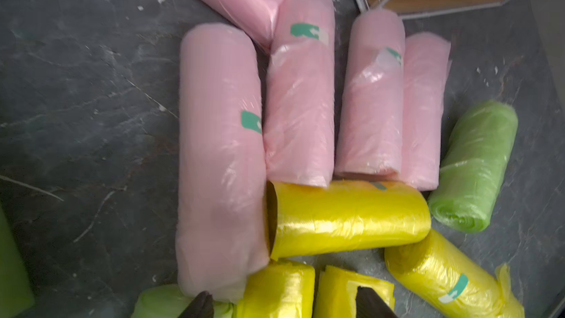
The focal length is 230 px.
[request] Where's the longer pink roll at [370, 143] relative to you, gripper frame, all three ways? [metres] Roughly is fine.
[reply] I can touch the longer pink roll at [370, 143] with my fingertips by moving 0.06 meters right, 0.03 meters up and 0.10 meters forward.
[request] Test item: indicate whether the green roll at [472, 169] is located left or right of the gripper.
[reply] Relative to the end effector, the green roll at [472, 169] falls on the right.
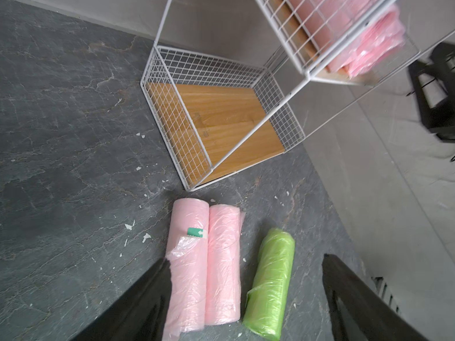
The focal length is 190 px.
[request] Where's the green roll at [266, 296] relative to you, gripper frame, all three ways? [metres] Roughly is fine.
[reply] I can touch the green roll at [266, 296] with my fingertips by moving 0.03 meters right, 0.19 meters down and 0.10 meters forward.
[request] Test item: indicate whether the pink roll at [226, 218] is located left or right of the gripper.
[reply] Relative to the end effector, the pink roll at [226, 218] falls on the left.
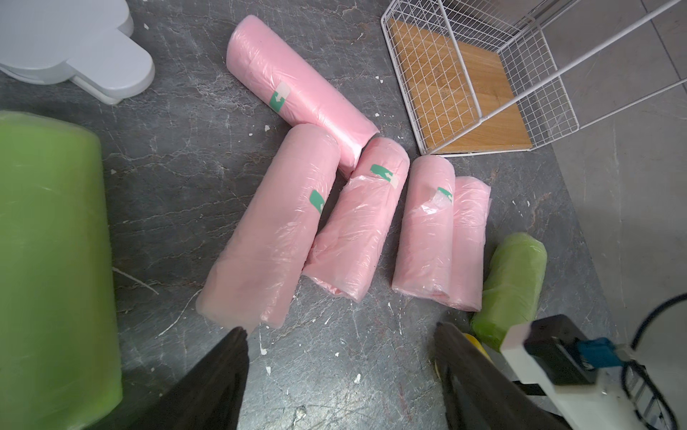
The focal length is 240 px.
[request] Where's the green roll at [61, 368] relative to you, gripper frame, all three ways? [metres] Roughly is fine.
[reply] I can touch the green roll at [61, 368] with my fingertips by moving 0.12 meters left, 0.02 meters down and 0.00 meters forward.
